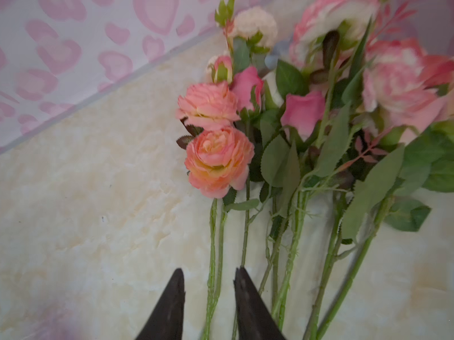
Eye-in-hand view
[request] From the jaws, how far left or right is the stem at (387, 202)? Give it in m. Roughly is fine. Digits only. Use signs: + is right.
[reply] 0.19
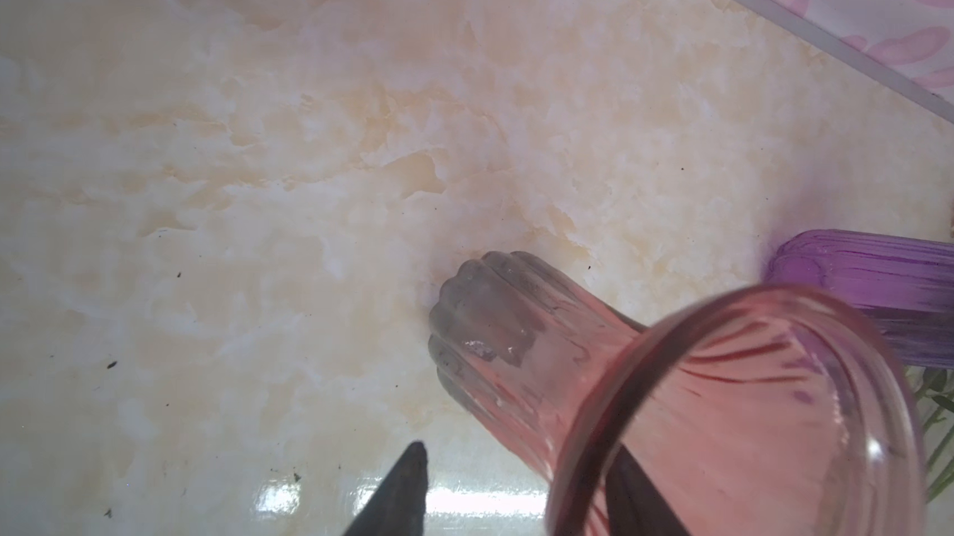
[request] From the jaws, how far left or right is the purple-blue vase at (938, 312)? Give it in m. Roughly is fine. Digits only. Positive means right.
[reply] 0.29
